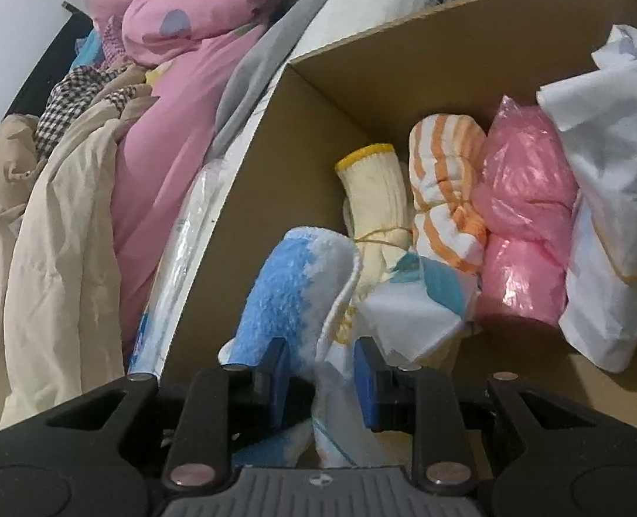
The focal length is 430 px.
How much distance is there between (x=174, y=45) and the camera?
508 millimetres

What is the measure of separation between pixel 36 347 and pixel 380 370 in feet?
1.187

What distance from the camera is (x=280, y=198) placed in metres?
0.256

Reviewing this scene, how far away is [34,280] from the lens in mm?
329

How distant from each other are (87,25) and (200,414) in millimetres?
2328

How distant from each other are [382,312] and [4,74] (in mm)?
2242

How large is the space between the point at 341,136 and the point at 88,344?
10.75 inches

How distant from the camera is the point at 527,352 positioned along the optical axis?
0.200 meters

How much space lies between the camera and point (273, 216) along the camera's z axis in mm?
253

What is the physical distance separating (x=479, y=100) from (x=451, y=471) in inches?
8.44

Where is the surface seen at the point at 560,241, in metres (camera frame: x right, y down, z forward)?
(0.106, -0.007, 0.172)

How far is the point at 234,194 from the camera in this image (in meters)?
0.237

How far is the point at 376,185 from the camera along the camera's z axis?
0.259 metres

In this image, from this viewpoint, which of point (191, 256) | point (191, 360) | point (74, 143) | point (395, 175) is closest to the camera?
point (191, 360)

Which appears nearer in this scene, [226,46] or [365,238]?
[365,238]

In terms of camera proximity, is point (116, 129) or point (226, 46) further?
point (226, 46)

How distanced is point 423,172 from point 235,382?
180 mm

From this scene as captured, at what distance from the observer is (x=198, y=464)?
0.195 feet

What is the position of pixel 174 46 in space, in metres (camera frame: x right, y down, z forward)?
(-0.191, -0.279, 0.509)

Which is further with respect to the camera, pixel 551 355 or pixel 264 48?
pixel 264 48

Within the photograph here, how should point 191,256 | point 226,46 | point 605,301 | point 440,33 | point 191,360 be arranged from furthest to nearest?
point 226,46, point 191,256, point 191,360, point 440,33, point 605,301

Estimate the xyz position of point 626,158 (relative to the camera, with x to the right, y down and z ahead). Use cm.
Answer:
(8.6, -2.7, 9.8)

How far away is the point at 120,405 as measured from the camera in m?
0.074
